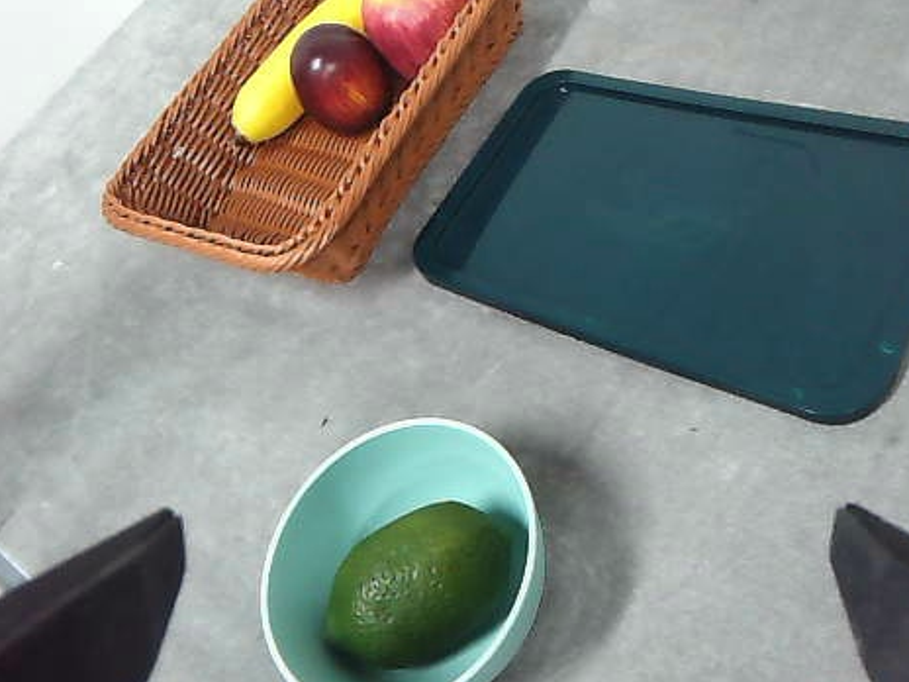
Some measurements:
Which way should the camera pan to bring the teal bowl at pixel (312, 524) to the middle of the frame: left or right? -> Left
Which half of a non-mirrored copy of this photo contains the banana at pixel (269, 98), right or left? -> Left
